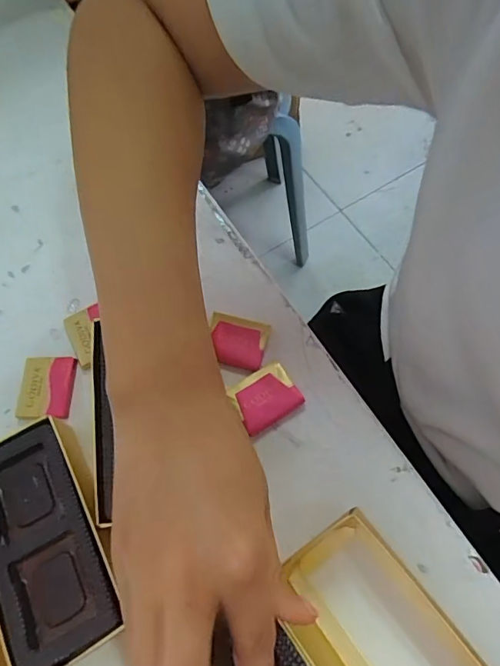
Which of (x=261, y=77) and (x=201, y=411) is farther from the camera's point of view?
(x=261, y=77)

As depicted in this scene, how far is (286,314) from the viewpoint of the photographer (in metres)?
0.30

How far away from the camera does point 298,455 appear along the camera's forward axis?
0.881ft

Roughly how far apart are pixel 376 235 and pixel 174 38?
1.06m

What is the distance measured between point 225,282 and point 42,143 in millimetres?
216

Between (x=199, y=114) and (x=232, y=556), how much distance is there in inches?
8.20

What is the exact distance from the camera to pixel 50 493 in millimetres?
247

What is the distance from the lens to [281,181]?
4.078 feet

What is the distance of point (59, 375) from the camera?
0.29 metres

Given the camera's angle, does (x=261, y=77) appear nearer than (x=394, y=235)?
Yes

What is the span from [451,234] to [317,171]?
1.04 m

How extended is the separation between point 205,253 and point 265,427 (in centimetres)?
12.9

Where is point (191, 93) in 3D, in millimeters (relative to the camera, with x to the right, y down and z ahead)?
(-30, -122, 236)

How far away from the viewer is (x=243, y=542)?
168 millimetres

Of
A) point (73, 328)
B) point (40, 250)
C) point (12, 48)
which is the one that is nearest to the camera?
point (73, 328)

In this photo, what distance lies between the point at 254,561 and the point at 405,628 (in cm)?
11.3

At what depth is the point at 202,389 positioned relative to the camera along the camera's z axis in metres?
0.20

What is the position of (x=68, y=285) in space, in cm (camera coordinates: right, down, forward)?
(-12.8, -3.4, 32.8)

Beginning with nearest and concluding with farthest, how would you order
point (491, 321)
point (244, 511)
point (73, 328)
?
1. point (244, 511)
2. point (491, 321)
3. point (73, 328)

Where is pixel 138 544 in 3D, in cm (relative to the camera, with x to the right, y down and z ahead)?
(-4.1, 7.8, 17.1)

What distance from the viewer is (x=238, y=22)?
198mm

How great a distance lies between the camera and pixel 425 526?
248mm

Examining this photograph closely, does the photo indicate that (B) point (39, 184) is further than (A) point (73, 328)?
Yes
